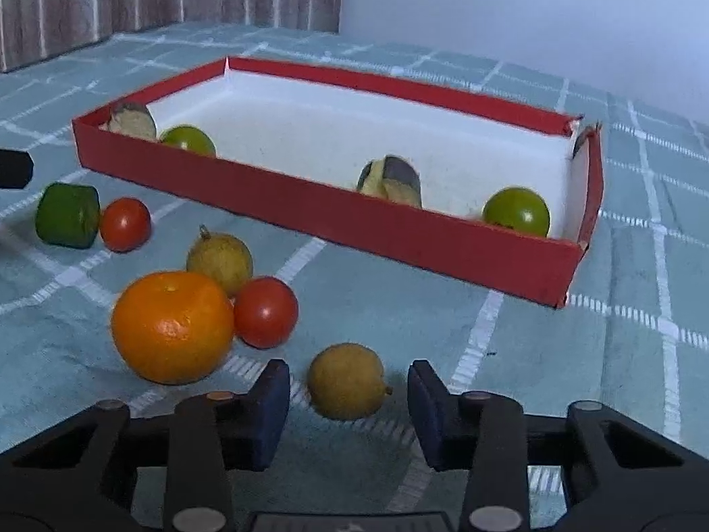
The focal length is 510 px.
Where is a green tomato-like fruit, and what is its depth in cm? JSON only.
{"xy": [516, 207], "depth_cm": 23.7}
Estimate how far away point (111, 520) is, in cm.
5.3
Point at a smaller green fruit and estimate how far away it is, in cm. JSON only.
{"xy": [186, 137], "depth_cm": 27.9}
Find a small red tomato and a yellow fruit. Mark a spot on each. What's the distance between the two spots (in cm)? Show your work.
Small red tomato: at (265, 305), depth ≈ 18.4 cm
Yellow fruit: at (344, 381), depth ≈ 15.8 cm
Gap across the image ≈ 3.6 cm
Depth gap = 18.4 − 15.8 = 2.6 cm
Total distance = √(gap across the image² + depth gap²) = √(3.6² + 2.6²) = 4.4 cm
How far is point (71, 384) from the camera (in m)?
0.162
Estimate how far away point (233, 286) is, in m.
0.205
